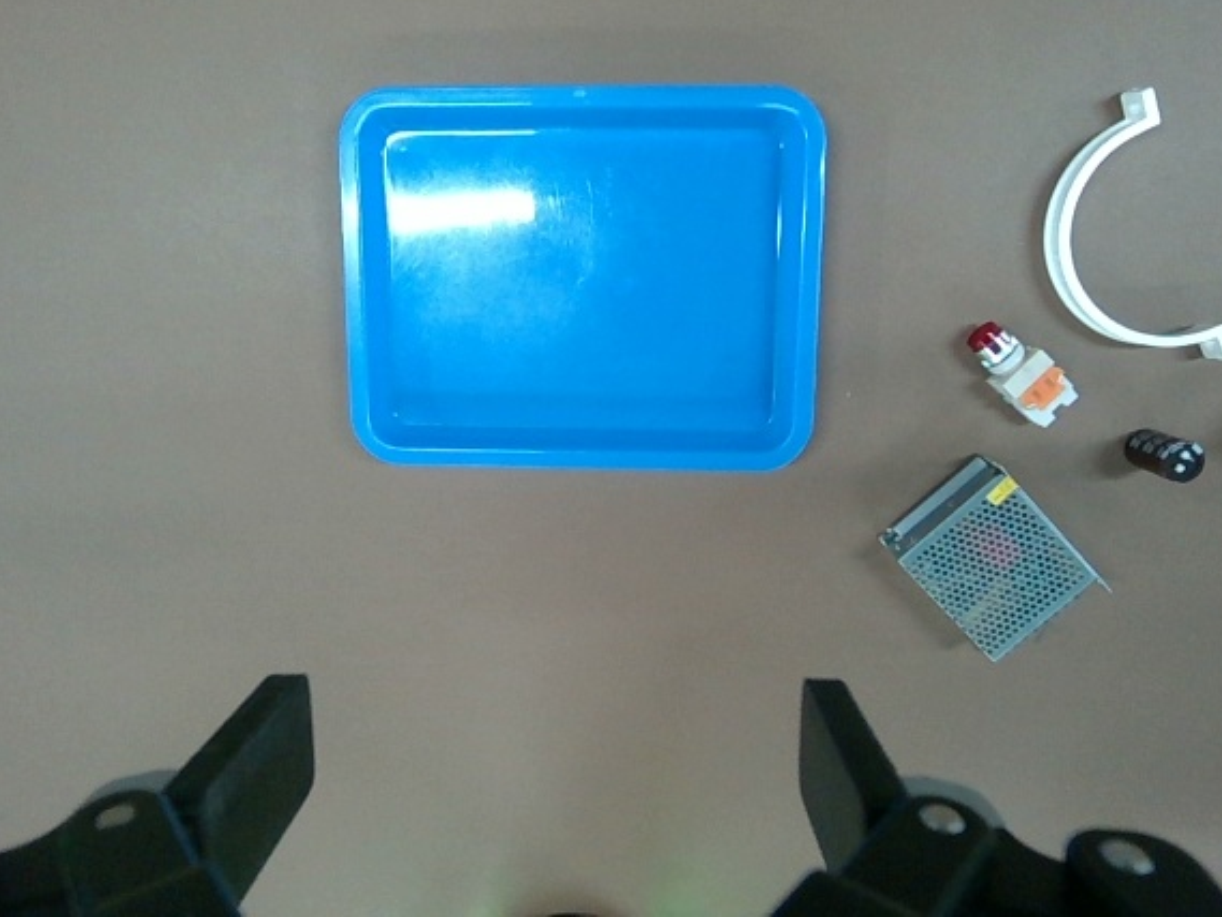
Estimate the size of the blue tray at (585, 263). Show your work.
True size ≈ 33.1 cm
Opposite edges: (346, 278), (819, 278)
Size in the image = 819 − 346 = 473 px
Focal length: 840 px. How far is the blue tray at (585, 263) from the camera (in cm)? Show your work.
Distance from the camera = focal length × true size ÷ size in the image = 840 × 33.1 ÷ 473 = 58.8 cm
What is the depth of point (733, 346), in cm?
61.3
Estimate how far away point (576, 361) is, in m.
0.619
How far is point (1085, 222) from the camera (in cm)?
58.9
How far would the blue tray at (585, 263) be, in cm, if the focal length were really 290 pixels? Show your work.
Distance from the camera = focal length × true size ÷ size in the image = 290 × 33.1 ÷ 473 = 20.3 cm
